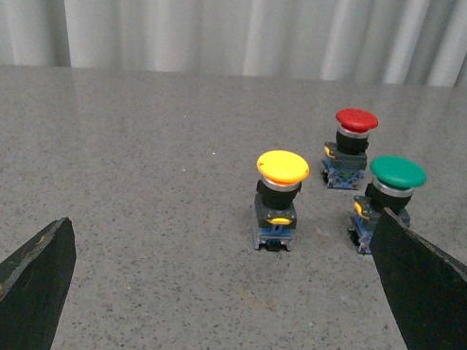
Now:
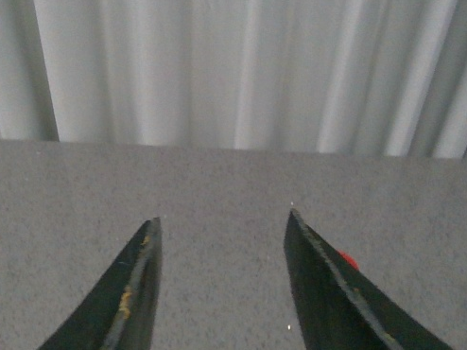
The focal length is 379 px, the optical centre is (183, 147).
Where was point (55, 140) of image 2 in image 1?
[67, 66]
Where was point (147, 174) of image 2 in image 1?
[162, 91]
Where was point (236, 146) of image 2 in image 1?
[245, 73]
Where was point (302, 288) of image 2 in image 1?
on the gripper
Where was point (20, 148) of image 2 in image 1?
[33, 72]
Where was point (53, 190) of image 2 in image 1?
[72, 100]
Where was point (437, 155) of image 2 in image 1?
[431, 83]
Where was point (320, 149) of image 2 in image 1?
[324, 77]
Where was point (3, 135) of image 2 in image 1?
[16, 62]
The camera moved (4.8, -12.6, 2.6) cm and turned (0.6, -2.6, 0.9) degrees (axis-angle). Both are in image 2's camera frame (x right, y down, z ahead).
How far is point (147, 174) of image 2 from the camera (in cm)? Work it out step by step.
Match in image 1: (162, 91)
Lens distortion: small
Corrected for the turn = (162, 91) rotated by (-0.6, 2.6, -0.9) degrees = (178, 95)
Disparity in y = 95 − 174 = -79 px
Pixels from centre = 95 − 147 = -52 px
Depth = (focal length × move down − pixels from centre × move ahead) / disparity = (379 × (-12.6) − (-52) × 2.6) / (-79) = (-4775.4 − (-135.2)) / (-79) = -4640.2 / (-79) = 58.7 cm
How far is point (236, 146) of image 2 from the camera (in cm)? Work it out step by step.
Match in image 1: (245, 73)
Lens distortion: small
Corrected for the turn = (245, 73) rotated by (-0.6, 2.6, -0.9) degrees = (262, 75)
Disparity in y = 75 − 146 = -71 px
Pixels from centre = 75 − 147 = -72 px
Depth = (focal length × move down − pixels from centre × move ahead) / disparity = (379 × (-12.6) − (-72) × 2.6) / (-71) = (-4775.4 − (-187.2)) / (-71) = -4588.2 / (-71) = 64.6 cm
